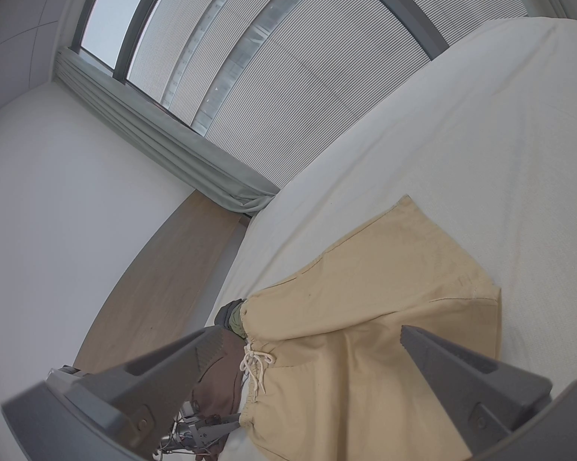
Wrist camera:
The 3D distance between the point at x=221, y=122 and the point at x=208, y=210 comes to 58.4 cm.
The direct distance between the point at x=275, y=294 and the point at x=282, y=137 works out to 101.3 cm.
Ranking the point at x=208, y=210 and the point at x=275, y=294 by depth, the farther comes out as the point at x=208, y=210.
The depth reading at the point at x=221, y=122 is 114.1 cm.
